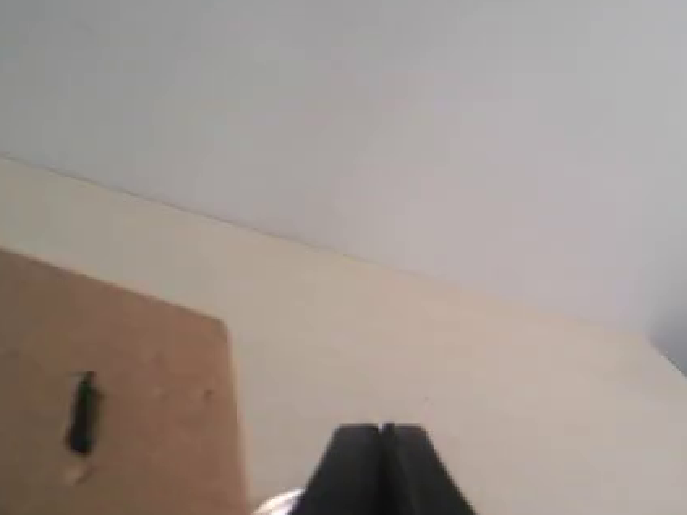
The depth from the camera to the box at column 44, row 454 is 27.3cm.
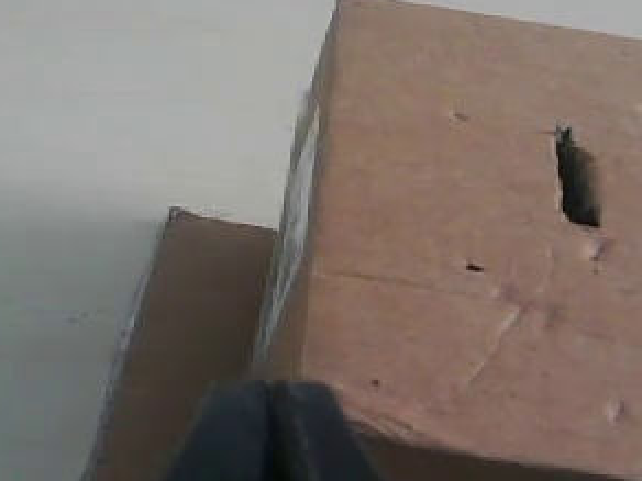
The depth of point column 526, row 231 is 27.1cm.
